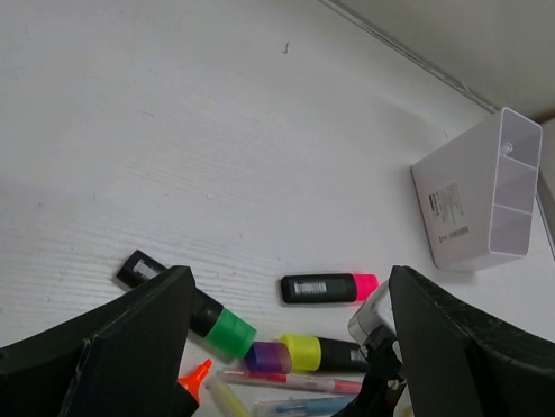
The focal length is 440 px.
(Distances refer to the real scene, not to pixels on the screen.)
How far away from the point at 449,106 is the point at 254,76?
392mm

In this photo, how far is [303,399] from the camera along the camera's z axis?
335 millimetres

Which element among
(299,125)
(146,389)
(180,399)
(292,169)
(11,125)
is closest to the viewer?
(146,389)

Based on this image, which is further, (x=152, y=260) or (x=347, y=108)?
(x=347, y=108)

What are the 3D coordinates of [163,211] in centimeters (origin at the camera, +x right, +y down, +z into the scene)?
(-8.5, 0.3, 33.5)

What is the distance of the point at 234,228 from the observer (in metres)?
0.366

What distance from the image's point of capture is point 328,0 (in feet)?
1.973

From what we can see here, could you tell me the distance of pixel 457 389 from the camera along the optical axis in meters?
0.080

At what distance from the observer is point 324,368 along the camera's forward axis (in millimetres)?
347

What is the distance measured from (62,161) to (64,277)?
0.265ft

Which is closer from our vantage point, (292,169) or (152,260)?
(152,260)

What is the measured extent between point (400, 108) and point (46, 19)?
429mm

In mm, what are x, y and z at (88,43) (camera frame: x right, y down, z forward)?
(-147, -128, 356)

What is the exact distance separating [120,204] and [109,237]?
0.089 ft

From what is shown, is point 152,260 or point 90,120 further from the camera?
point 90,120

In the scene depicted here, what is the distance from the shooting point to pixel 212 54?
43.1 centimetres

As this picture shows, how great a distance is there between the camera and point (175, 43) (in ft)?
1.343

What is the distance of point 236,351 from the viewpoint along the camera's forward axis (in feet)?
1.013

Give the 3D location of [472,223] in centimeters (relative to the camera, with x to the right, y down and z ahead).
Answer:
(21.4, 1.6, 46.8)

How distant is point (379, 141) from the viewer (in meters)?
0.540

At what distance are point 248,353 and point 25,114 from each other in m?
0.224

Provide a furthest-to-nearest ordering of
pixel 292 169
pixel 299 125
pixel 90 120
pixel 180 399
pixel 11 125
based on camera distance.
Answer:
pixel 299 125, pixel 292 169, pixel 90 120, pixel 11 125, pixel 180 399

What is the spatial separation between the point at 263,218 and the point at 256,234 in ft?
0.059
